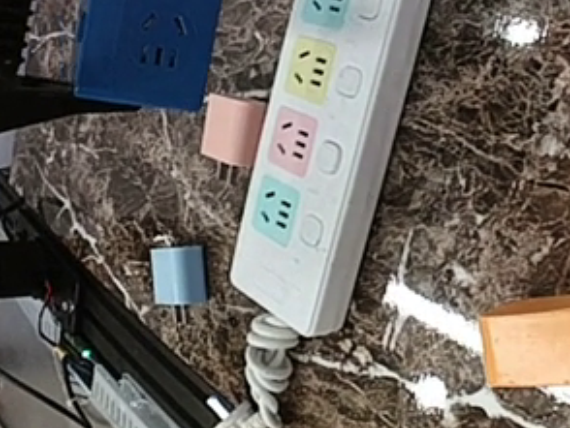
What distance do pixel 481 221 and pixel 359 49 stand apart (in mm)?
108

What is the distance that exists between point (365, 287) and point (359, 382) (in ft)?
0.19

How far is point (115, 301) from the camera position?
23.67 inches

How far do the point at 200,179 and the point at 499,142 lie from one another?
0.25 m

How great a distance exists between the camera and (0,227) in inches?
33.16

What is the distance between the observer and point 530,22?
0.29m

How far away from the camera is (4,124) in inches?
10.65

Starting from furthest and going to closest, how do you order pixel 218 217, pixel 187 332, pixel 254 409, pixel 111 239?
1. pixel 111 239
2. pixel 187 332
3. pixel 218 217
4. pixel 254 409

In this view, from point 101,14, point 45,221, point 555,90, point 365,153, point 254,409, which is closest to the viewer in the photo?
point 101,14

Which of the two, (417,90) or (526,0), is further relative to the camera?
(417,90)

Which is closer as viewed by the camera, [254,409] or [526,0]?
[526,0]

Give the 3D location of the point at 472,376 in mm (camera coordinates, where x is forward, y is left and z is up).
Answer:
(326, -94, -85)

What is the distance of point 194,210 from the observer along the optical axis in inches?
19.65

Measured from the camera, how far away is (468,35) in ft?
1.05

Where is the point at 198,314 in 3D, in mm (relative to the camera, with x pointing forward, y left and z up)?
(501, 66, -77)

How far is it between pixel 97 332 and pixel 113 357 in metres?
0.04

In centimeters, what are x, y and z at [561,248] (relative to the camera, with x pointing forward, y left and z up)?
(28.8, -12.7, -1.8)

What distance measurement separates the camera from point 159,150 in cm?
53.4

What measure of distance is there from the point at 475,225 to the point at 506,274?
2.9 centimetres

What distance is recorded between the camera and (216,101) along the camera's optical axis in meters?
0.43

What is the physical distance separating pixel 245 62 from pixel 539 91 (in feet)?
0.73

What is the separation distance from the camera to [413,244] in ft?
1.15
